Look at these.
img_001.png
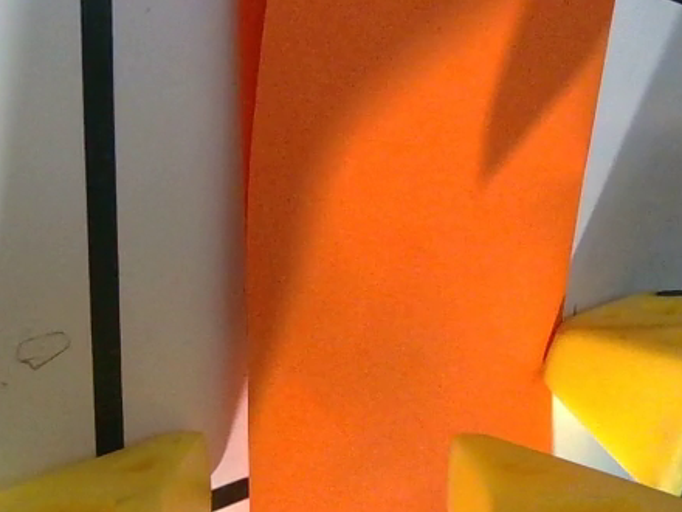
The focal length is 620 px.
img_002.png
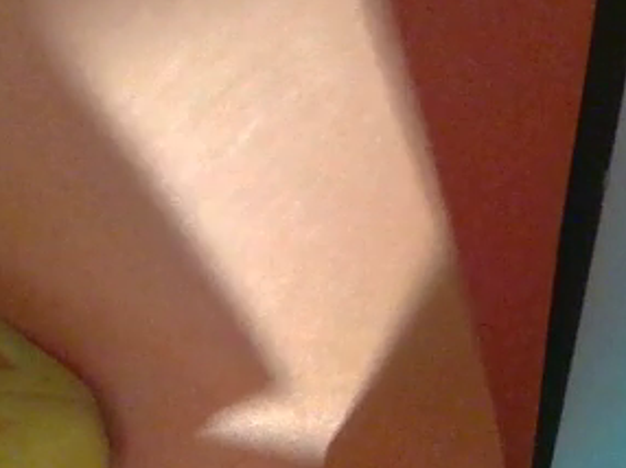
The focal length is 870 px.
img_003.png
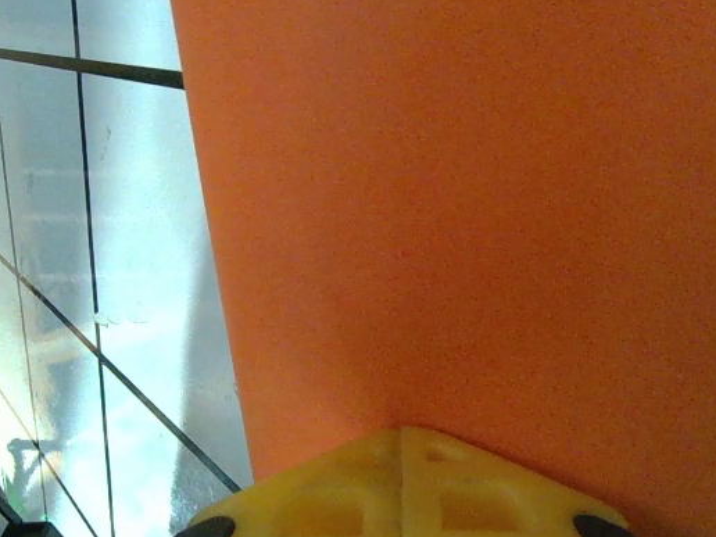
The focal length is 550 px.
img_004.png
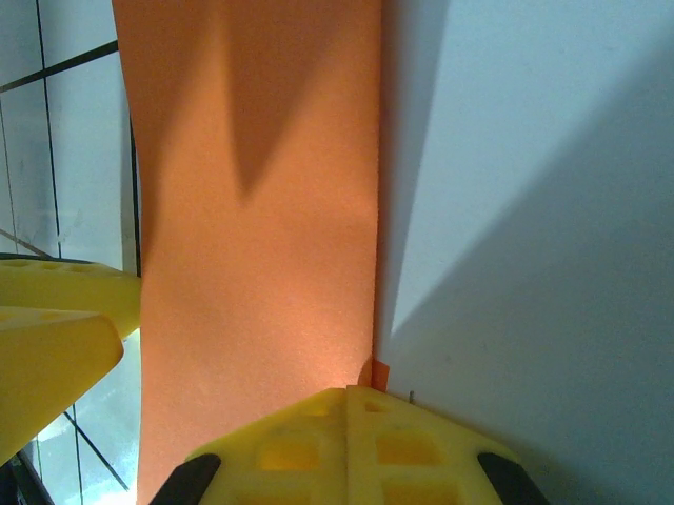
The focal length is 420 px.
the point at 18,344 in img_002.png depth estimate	0.12 metres.
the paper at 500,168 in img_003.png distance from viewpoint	0.07 metres.
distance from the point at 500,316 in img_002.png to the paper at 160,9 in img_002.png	0.04 metres.
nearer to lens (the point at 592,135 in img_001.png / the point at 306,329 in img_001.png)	The point at 306,329 in img_001.png.
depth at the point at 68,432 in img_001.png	0.08 metres.
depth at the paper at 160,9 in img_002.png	0.07 metres.
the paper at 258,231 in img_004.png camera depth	0.11 metres.
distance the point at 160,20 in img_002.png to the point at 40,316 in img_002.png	0.06 metres.
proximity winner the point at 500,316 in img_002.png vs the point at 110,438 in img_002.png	The point at 500,316 in img_002.png.
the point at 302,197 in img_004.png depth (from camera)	0.09 metres.
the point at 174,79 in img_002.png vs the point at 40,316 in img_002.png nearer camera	The point at 174,79 in img_002.png.
